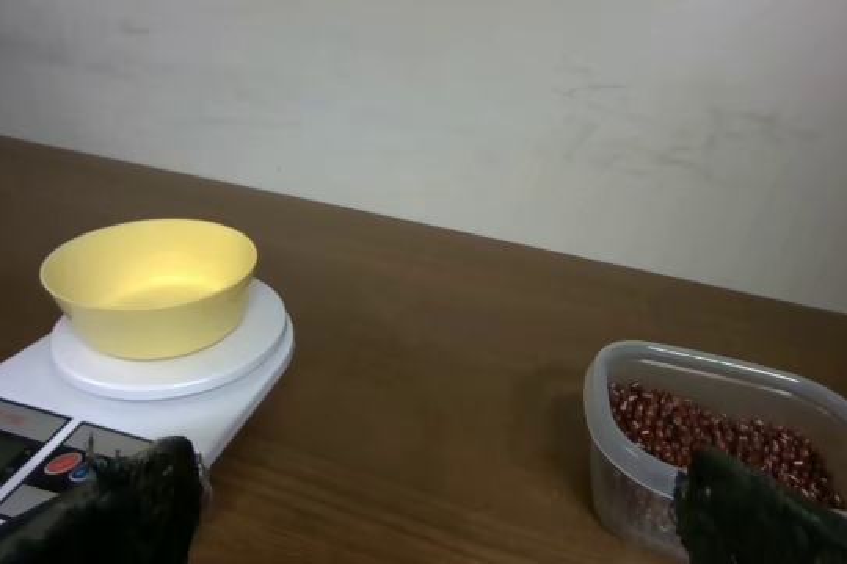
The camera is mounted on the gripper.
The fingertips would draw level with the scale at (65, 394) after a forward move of 165mm.
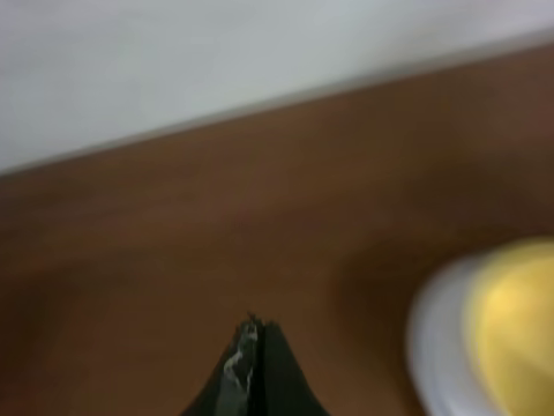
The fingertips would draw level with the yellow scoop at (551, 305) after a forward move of 121mm.
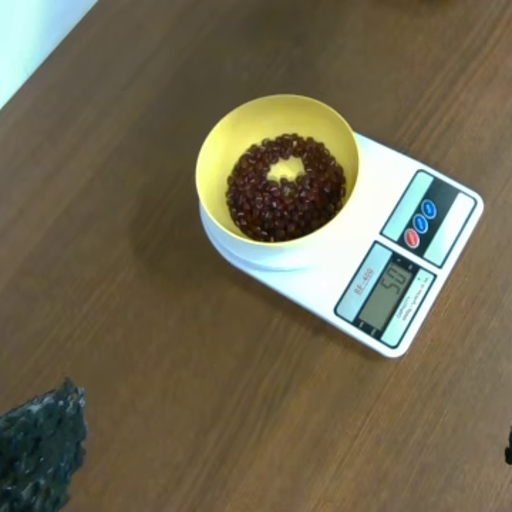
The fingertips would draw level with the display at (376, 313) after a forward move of 228mm.
